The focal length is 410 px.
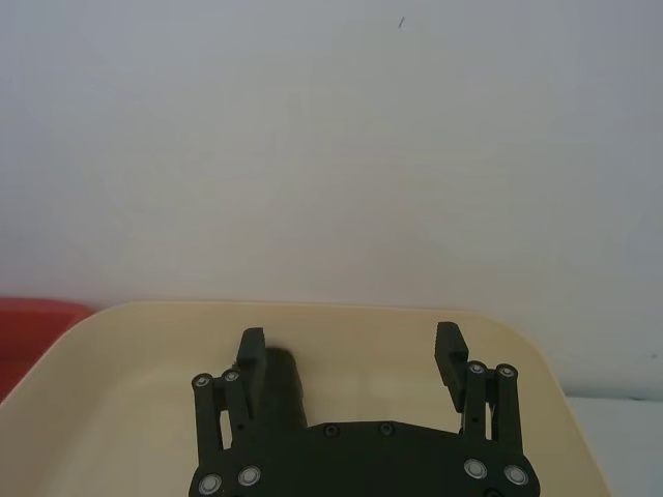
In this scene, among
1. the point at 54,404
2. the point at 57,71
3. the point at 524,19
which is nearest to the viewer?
the point at 524,19

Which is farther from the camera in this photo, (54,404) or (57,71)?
(54,404)

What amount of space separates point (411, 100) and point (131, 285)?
0.889 ft

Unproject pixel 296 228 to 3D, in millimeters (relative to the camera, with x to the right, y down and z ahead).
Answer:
(-26, -14, 306)

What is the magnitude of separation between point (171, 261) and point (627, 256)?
1.147 ft

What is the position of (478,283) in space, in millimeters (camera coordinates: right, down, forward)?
(115, 28, 321)

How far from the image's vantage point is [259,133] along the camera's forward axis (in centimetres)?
26.8

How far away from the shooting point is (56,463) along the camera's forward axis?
11.39 inches

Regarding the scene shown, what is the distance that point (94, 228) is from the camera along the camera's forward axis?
0.319m

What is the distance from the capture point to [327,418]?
1.094 ft

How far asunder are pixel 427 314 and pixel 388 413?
0.090m

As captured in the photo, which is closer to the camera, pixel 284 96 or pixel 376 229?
pixel 284 96

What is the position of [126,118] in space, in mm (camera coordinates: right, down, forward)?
(-136, -86, 269)

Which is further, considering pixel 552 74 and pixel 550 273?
pixel 550 273

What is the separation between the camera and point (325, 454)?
0.105 m

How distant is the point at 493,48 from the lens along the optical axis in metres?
0.231

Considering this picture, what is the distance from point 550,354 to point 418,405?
12.7 cm

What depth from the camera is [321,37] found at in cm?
23.4

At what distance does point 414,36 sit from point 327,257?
16.3 cm

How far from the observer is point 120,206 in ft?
1.007

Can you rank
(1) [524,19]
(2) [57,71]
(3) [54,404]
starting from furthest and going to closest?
(3) [54,404] > (2) [57,71] > (1) [524,19]

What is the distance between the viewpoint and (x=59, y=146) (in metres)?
0.284

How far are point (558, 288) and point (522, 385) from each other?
0.081 m
